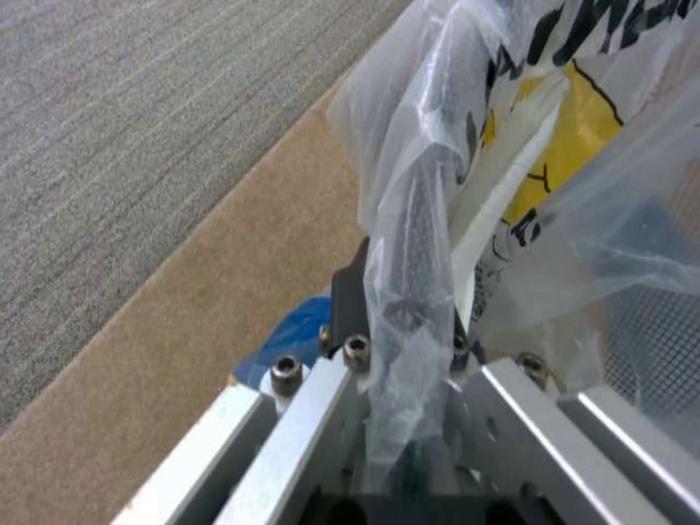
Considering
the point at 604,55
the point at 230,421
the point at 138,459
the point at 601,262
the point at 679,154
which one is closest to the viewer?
the point at 230,421

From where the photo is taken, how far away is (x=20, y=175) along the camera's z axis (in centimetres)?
50.6

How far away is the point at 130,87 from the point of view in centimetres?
60.8

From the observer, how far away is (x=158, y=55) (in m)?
0.653

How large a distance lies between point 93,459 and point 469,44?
45.4cm

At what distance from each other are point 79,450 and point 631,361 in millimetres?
492

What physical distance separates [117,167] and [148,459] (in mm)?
339

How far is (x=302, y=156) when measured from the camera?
1.946 ft

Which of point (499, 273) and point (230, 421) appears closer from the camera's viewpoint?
point (230, 421)

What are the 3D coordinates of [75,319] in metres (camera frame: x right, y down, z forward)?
(-0.338, 0.050, 0.433)

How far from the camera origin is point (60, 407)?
386mm

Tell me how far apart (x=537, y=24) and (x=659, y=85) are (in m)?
0.078

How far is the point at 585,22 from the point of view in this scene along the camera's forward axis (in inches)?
4.45

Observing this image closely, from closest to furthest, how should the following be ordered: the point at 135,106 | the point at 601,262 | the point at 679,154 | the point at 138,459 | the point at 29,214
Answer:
the point at 679,154, the point at 601,262, the point at 138,459, the point at 29,214, the point at 135,106

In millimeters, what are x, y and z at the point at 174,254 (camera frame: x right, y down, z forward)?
(-239, -12, 484)

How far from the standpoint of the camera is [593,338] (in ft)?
0.705

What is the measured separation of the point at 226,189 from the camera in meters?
0.545

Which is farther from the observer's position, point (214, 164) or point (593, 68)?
point (214, 164)

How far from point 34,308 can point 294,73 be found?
0.494 metres

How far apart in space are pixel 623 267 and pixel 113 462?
466mm

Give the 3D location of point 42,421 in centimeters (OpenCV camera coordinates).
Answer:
(-33.2, 12.6, 38.0)

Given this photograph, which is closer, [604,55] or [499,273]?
[604,55]

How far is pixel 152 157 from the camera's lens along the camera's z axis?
551 mm
